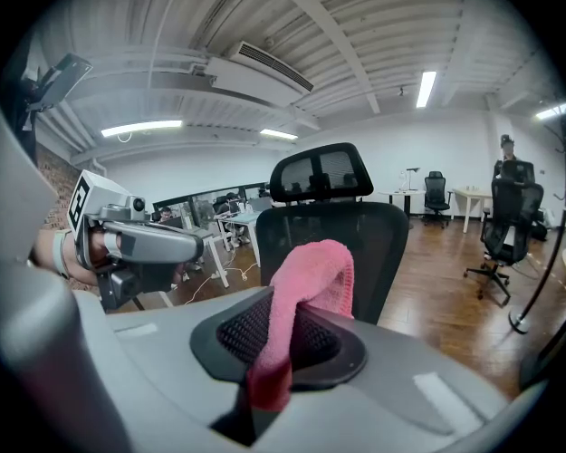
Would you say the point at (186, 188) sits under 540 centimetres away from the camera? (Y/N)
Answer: Y
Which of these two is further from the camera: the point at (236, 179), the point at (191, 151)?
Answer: the point at (236, 179)
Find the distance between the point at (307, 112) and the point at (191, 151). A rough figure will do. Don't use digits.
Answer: two hundred ninety-seven centimetres
